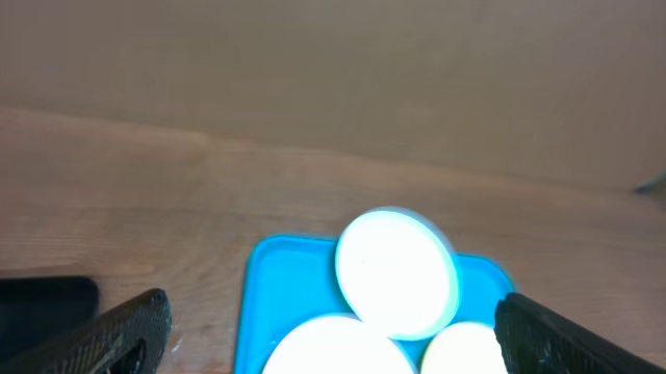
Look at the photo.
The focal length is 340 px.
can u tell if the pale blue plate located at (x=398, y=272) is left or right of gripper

right

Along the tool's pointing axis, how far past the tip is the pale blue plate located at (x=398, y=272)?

322 mm

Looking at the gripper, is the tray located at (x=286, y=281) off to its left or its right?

left

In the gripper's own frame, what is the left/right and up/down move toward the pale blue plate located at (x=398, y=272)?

93 mm right and 259 mm down

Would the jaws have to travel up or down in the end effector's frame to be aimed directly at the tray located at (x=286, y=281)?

down

